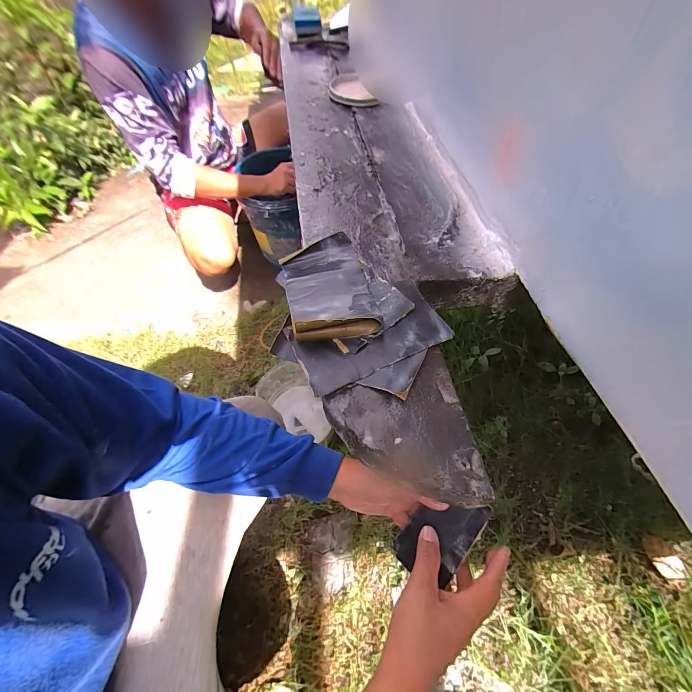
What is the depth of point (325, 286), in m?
0.248
